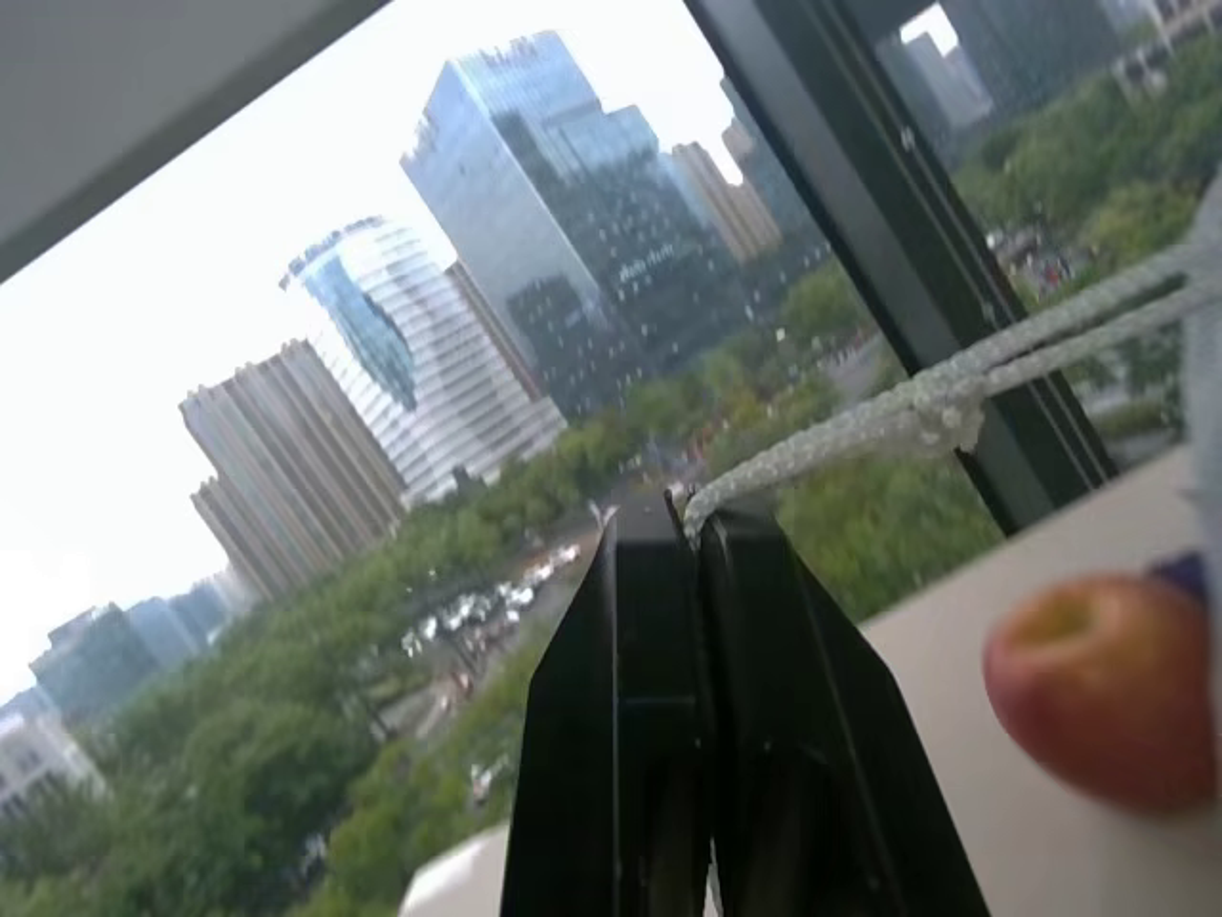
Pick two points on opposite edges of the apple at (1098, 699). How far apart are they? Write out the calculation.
Real size ≈ 7.3 cm
Endpoints: (1092, 577), (1104, 799)
Size in pixels = √((1104 - 1092)² + (799 - 577)²) = 222 px
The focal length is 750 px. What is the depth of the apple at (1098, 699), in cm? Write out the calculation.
Distance from the camera = focal length · real size / size in pixels = 750 · 7.3 / 222 = 24.7 cm
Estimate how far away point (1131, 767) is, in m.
0.237
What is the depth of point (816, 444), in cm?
8.7
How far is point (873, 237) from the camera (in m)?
0.865
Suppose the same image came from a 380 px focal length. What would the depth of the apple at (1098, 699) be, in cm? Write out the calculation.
Distance from the camera = focal length · real size / size in pixels = 380 · 7.3 / 222 = 12.5 cm
